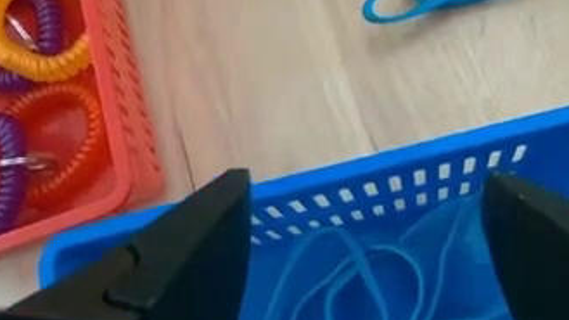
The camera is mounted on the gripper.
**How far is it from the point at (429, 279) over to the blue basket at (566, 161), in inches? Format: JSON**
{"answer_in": 2.4}

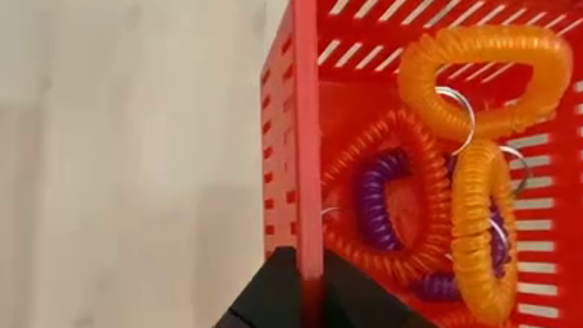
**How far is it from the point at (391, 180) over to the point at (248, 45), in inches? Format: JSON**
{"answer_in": 8.5}

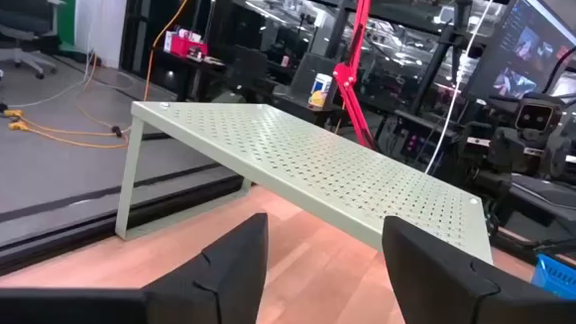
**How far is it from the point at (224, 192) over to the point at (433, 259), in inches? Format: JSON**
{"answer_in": 17.4}

